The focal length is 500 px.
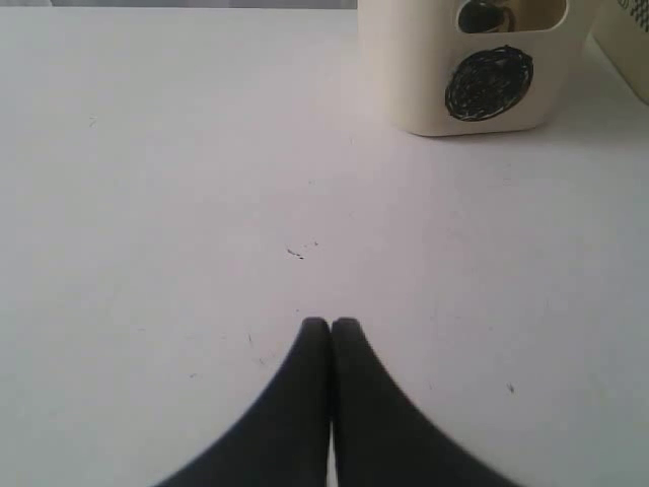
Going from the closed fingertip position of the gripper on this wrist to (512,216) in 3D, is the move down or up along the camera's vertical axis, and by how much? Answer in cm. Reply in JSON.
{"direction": "up", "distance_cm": 3.5}

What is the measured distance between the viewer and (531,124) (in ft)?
1.417

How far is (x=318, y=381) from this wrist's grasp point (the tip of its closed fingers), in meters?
0.033

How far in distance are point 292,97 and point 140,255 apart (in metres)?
0.232

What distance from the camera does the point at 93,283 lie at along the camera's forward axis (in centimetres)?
31.6

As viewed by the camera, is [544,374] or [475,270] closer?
[544,374]

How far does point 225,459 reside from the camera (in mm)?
65

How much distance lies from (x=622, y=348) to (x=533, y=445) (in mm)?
85

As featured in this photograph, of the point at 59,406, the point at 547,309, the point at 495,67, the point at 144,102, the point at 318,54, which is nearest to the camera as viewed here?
the point at 59,406

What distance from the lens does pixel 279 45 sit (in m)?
0.580

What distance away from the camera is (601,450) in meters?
0.237

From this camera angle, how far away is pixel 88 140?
43.8cm

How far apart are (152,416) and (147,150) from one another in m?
0.243

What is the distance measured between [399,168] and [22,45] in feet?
1.563

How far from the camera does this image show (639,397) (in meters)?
0.257

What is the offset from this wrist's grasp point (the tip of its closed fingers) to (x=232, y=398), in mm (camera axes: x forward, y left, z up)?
(138, 48, -59)

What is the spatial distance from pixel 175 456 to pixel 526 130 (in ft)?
1.237

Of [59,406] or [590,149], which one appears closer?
[59,406]

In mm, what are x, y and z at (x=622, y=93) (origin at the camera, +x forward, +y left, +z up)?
(492, -292, 124)

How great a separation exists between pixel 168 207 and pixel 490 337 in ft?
0.781

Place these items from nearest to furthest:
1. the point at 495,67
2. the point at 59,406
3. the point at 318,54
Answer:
1. the point at 59,406
2. the point at 495,67
3. the point at 318,54

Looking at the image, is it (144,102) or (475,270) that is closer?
(475,270)

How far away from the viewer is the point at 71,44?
0.586 m

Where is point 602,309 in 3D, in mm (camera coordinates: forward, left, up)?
(299, -166, -53)

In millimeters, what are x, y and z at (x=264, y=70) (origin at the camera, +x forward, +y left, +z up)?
(535, 63, 161)

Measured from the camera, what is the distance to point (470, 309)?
29.9 cm

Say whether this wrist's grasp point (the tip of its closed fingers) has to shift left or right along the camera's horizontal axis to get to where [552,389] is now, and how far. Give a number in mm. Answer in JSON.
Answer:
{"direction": "right", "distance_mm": 117}
